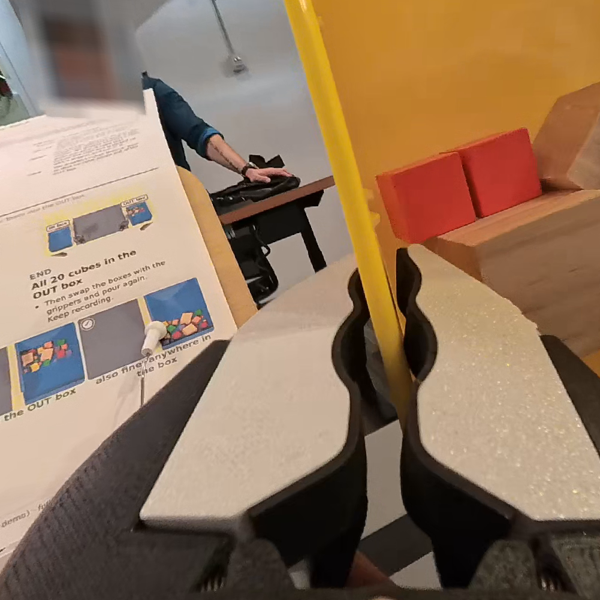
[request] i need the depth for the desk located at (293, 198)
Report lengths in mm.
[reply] about 1535 mm
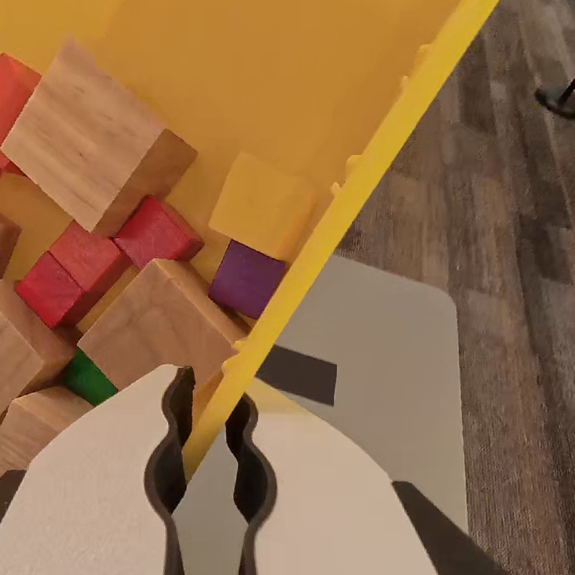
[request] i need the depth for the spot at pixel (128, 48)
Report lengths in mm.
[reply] about 195 mm
